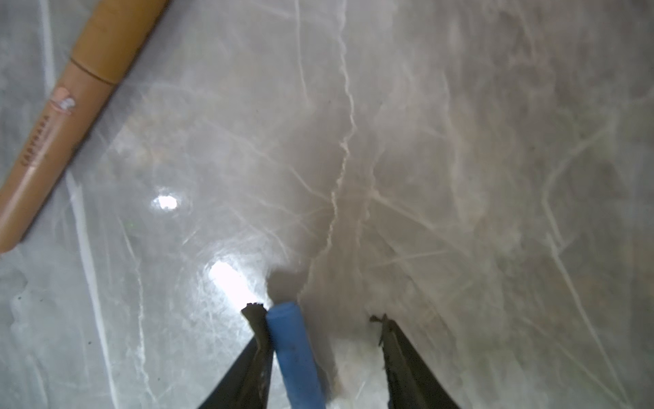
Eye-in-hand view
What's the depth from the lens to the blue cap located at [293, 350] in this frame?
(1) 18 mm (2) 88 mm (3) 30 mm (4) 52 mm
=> 2
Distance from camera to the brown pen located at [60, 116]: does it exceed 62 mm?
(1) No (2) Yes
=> 2
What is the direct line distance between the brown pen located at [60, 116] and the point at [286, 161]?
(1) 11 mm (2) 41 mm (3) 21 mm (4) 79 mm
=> 4
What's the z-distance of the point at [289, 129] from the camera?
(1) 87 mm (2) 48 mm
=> 1
